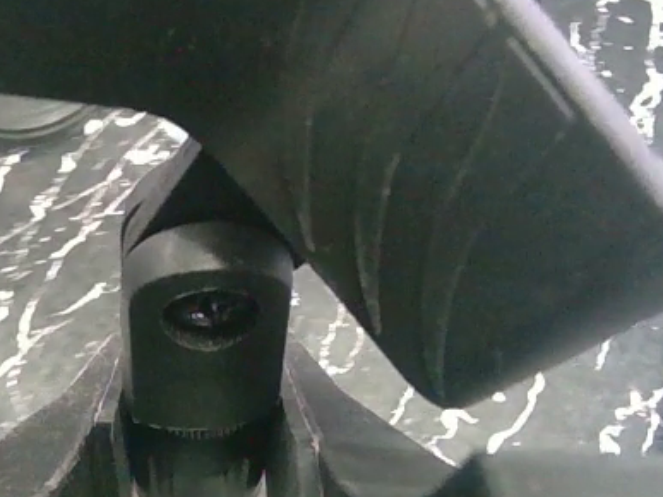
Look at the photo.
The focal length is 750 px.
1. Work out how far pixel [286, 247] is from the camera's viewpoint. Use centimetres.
10.3
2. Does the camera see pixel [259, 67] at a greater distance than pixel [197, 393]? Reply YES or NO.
NO.
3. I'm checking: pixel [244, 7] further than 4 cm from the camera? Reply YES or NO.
YES.
